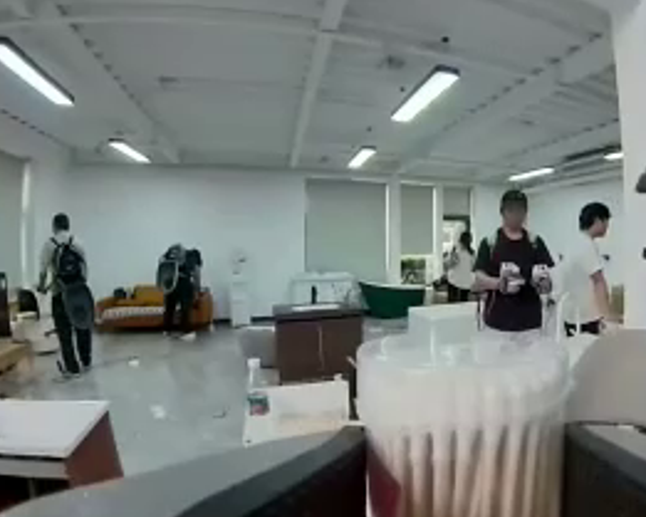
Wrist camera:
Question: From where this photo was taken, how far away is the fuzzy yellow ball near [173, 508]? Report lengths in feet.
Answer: fuzzy yellow ball not found

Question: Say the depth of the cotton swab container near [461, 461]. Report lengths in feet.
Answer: 0.2

